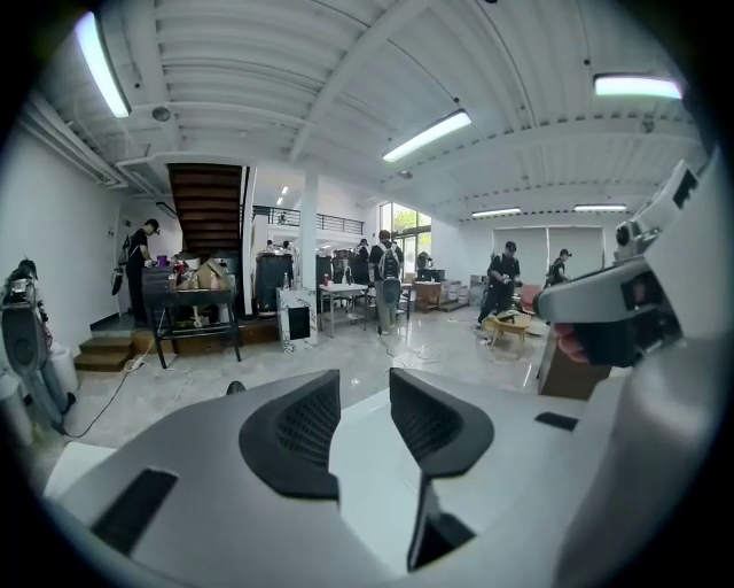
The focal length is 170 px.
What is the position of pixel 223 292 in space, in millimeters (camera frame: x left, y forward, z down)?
(1563, 1564, 17)

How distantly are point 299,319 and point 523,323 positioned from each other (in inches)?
118.61

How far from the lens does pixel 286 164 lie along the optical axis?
2108mm

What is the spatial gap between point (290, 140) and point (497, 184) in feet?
12.50

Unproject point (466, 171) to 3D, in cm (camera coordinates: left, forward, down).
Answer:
(-180.5, 251.5, -216.3)

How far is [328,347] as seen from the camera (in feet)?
7.61

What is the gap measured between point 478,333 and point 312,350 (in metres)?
2.87

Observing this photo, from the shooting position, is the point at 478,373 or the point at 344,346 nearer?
the point at 478,373

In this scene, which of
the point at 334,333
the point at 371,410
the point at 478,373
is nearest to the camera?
the point at 371,410

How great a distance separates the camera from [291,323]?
208.5 cm

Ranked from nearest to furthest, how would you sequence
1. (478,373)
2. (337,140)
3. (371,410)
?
(371,410) < (478,373) < (337,140)

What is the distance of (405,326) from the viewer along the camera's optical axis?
3.25 metres

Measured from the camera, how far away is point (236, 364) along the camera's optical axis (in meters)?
1.63

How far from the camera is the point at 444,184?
313.5cm

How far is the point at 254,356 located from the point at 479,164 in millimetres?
4453

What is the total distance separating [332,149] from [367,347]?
118.03 inches

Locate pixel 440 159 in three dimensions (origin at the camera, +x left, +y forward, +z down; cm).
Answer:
(-114.4, 216.3, -203.1)

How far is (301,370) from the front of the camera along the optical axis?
1.74m

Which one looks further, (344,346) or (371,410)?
(344,346)

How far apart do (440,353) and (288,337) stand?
2.04 m

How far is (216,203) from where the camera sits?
234.0 cm

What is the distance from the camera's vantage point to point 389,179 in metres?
3.08

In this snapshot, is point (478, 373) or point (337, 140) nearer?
point (478, 373)
